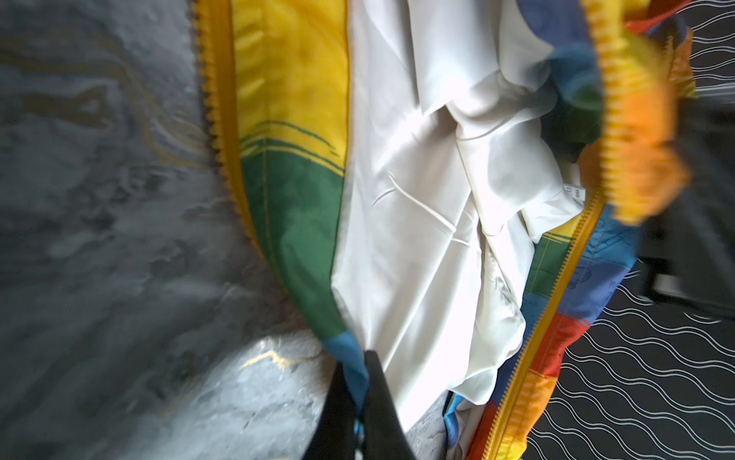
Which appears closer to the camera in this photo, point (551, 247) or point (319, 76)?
point (319, 76)

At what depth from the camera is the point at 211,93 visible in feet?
0.228

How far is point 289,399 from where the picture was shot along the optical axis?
0.353ft

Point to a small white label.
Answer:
(575,192)

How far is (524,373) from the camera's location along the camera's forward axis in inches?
8.90

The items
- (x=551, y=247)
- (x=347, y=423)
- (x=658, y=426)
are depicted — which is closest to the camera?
(x=347, y=423)

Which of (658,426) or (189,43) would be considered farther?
(658,426)

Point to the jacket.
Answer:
[294, 199]

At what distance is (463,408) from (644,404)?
0.605 metres

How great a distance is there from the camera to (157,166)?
65 mm

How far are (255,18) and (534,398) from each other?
30.8 centimetres

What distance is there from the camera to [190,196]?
7.1 cm

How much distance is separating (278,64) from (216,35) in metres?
0.016

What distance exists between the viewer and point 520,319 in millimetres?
204

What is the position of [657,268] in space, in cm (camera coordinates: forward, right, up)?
(13.7, 15.9, -2.6)

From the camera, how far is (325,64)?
0.082 meters

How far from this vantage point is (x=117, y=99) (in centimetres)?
5.8

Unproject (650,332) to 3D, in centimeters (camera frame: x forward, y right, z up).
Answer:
(54.7, 61.7, -23.1)

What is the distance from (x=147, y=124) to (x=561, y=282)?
296 mm
